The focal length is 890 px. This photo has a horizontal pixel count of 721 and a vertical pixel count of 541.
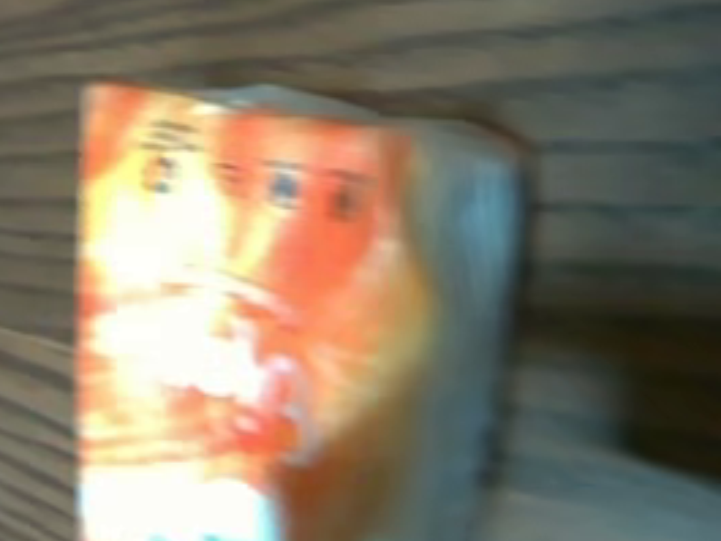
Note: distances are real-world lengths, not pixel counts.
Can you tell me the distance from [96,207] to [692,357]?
7.5 centimetres

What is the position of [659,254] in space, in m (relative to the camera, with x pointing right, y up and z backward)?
(0.036, 0.002, -0.105)

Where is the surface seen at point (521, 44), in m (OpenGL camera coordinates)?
(0.020, 0.028, -0.109)

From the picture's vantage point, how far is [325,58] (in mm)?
123

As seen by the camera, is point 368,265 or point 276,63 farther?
point 276,63

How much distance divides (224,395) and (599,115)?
55mm

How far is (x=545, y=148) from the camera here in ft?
0.360

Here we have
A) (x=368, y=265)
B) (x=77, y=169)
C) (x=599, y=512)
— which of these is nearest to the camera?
(x=368, y=265)

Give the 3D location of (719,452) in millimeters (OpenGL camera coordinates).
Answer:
(43, -22, -106)

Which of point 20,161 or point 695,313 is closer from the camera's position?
point 695,313

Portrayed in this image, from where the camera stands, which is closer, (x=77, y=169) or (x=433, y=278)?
(x=433, y=278)

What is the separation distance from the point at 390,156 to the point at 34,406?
10.9 centimetres

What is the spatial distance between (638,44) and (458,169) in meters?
0.026

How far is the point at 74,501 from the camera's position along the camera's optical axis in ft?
0.551

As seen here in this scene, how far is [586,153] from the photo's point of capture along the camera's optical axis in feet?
0.352

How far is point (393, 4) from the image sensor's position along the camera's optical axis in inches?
4.59

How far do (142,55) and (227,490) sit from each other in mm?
72

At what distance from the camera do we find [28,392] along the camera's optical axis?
0.554 ft

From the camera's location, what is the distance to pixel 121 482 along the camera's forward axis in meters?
0.112

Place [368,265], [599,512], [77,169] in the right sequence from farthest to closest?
1. [77,169]
2. [599,512]
3. [368,265]

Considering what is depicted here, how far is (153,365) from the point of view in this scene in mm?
107

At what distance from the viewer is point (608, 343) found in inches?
4.34
